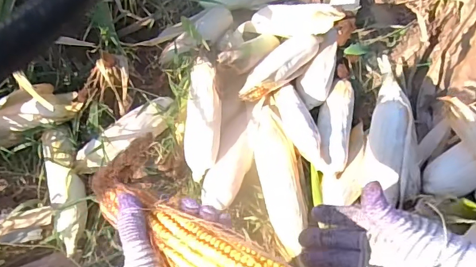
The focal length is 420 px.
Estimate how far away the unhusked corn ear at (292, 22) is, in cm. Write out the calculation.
Edge pixels: (251, 19), (344, 16)
Actual span: about 18.9 cm
Span in pixels = sqrt((344 - 251)^2 + (19 - 16)^2) = 93 px
Depth = focal length * actual span / span in pixels = 420 * 18.9 / 93 = 85.4 cm
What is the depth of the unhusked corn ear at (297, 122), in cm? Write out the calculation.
Edge pixels: (280, 88), (323, 171)
Actual span: about 16.9 cm
Span in pixels = sqrt((323 - 280)^2 + (171 - 88)^2) = 93 px
Depth = focal length * actual span / span in pixels = 420 * 16.9 / 93 = 76.3 cm
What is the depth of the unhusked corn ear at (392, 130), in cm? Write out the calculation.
Edge pixels: (388, 57), (388, 201)
Actual span: about 25.6 cm
Span in pixels = 201 - 57 = 144 px
Depth = focal length * actual span / span in pixels = 420 * 25.6 / 144 = 74.7 cm
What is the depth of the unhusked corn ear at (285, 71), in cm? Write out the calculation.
Edge pixels: (242, 100), (320, 35)
Actual span: about 18.9 cm
Span in pixels = sqrt((320 - 242)^2 + (100 - 35)^2) = 102 px
Depth = focal length * actual span / span in pixels = 420 * 18.9 / 102 = 77.8 cm
